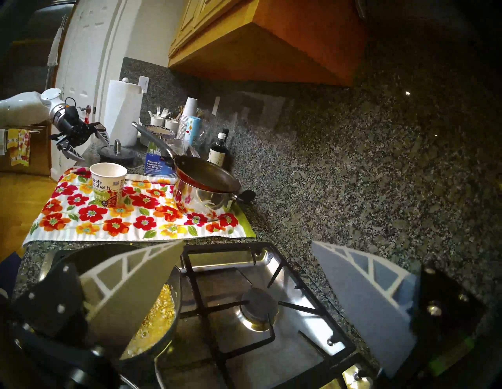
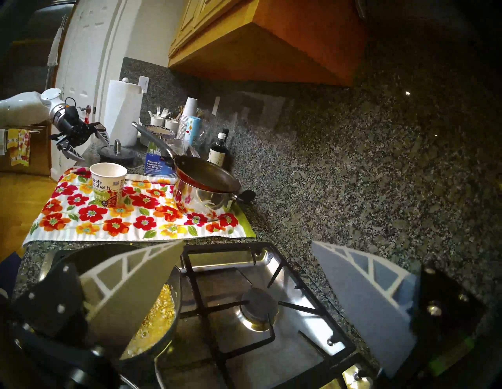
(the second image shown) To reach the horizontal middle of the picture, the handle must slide right.
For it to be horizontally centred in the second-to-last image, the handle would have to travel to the right.
